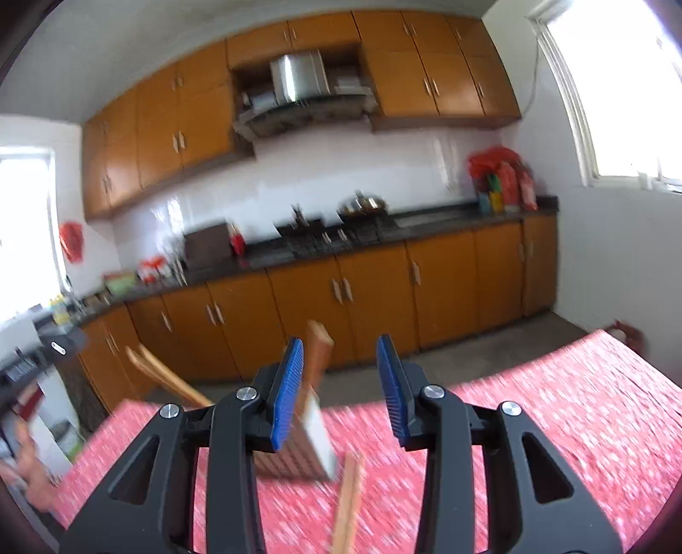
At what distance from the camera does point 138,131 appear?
1.3 metres
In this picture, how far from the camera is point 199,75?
1.2 metres
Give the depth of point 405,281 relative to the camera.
1.4 metres
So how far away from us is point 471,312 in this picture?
1.5 metres
